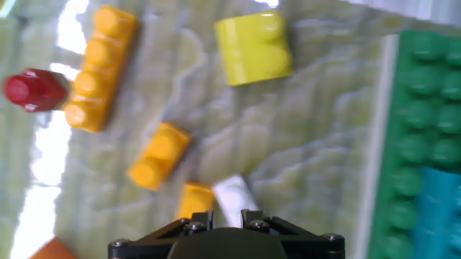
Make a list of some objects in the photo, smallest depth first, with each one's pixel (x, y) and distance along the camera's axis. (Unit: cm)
- yellow toy block: [168, 144], 29.6 cm
- red toy block: [34, 90], 30.3 cm
- yellow toy block: [254, 47], 30.3 cm
- yellow toy block: [94, 88], 30.8 cm
- yellow toy block: [196, 198], 31.0 cm

